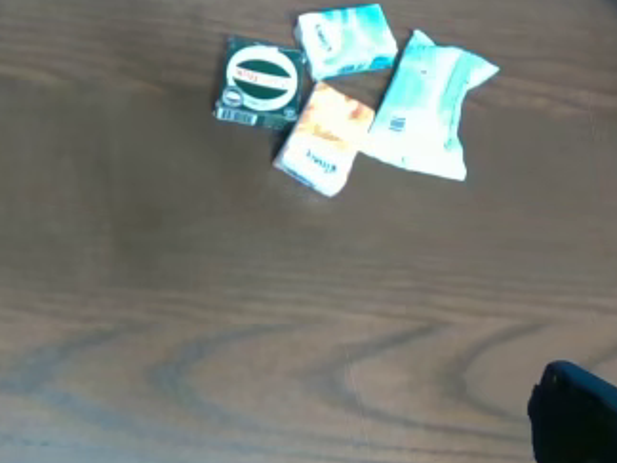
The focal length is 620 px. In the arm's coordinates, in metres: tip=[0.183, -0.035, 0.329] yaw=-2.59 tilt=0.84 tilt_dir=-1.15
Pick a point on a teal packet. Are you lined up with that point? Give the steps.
Teal packet: at (347, 39)
Where the gripper would land if lowered straight down: (149, 415)
Gap right in the picture ≈ 0.141 m
Gap up in the picture ≈ 0.282 m
Picture right, in the arm's axes = (cos(yaw), sin(yaw)) = (cos(-2.59), sin(-2.59)) = (-0.852, -0.524)
Picture up, in the arm's axes = (-sin(yaw), cos(yaw)) = (0.524, -0.852)
Move = gap right × picture right + gap up × picture up = 0.141 × (-0.852, -0.524) + 0.282 × (0.524, -0.852) = (0.028, -0.314) m
New position = tip + move = (0.183, -0.035) + (0.028, -0.314) = (0.211, -0.349) m
Distance to move = √(0.028² + (-0.314)²) = 0.315 m
Lined up (within 0.02 m)? 0.315 ≥ 0.02, so no
